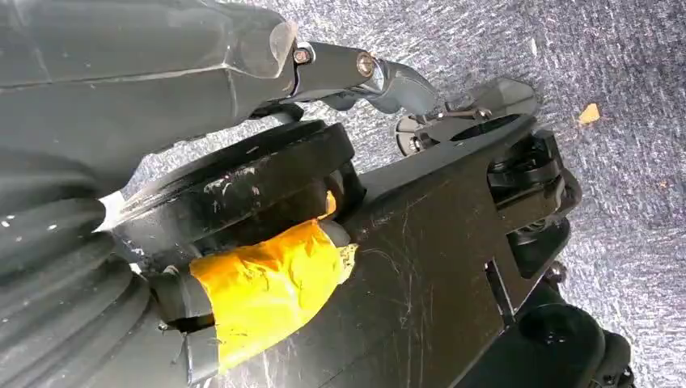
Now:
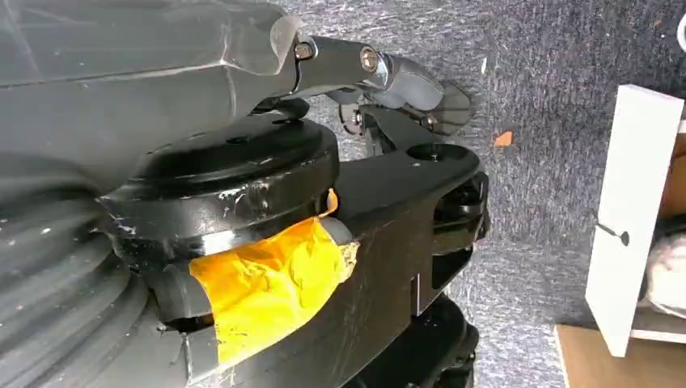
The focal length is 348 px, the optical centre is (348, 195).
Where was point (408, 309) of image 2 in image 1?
[493, 307]
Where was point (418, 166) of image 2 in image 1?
[461, 144]
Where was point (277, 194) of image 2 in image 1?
[266, 178]
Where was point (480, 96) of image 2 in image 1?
[542, 79]
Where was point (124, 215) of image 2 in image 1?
[131, 237]
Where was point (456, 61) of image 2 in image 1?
[502, 55]
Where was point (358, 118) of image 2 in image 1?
[417, 144]
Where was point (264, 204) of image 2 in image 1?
[255, 191]
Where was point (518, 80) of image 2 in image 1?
[580, 46]
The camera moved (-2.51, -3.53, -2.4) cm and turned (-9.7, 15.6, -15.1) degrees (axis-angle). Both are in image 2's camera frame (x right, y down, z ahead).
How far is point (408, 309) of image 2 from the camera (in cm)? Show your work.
In image 1: (493, 307)
Lens distortion: small
With the camera's turn undone = (493, 307) rotated by (9.7, -15.6, 15.1) degrees = (365, 259)
Disparity in y = 259 − 309 = -50 px
Pixels from centre = 259 − 195 = 64 px
Depth = (focal length × move down − pixels from centre × move ahead) / disparity = (348 × (-3.53) − 64 × (-2.4)) / (-50) = (-1228.44 − (-153.6)) / (-50) = -1074.84 / (-50) = 21.5 cm
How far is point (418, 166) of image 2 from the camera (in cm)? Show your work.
In image 1: (461, 144)
Lens distortion: small
With the camera's turn undone = (461, 144) rotated by (9.7, -15.6, 15.1) degrees = (382, 105)
Disparity in y = 105 − 166 = -61 px
Pixels from centre = 105 − 195 = -90 px
Depth = (focal length × move down − pixels from centre × move ahead) / disparity = (348 × (-3.53) − (-90) × (-2.4)) / (-61) = (-1228.44 − 216) / (-61) = -1444.44 / (-61) = 23.7 cm
